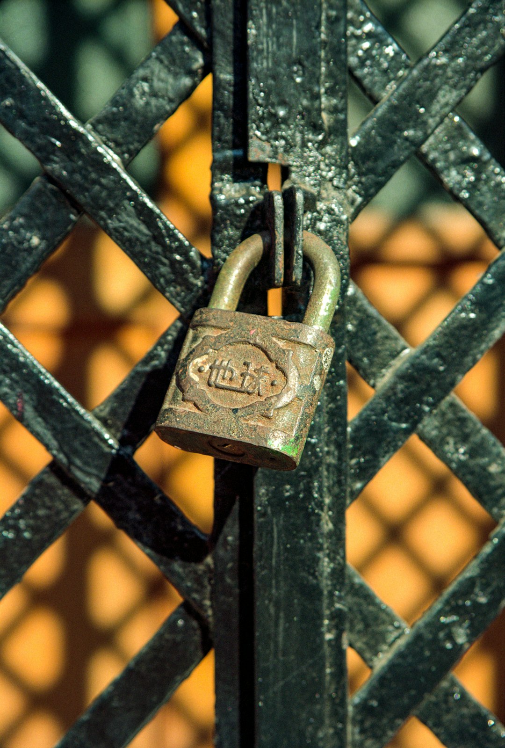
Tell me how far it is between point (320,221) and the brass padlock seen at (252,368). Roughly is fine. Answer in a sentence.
The distance is about 7 cm.
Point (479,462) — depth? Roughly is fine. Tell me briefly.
About 38 cm.
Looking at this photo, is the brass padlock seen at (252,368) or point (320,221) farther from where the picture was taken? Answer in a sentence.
That would be point (320,221).
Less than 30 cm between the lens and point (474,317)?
No
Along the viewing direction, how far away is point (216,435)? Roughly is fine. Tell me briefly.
Somewhere near 29 cm.
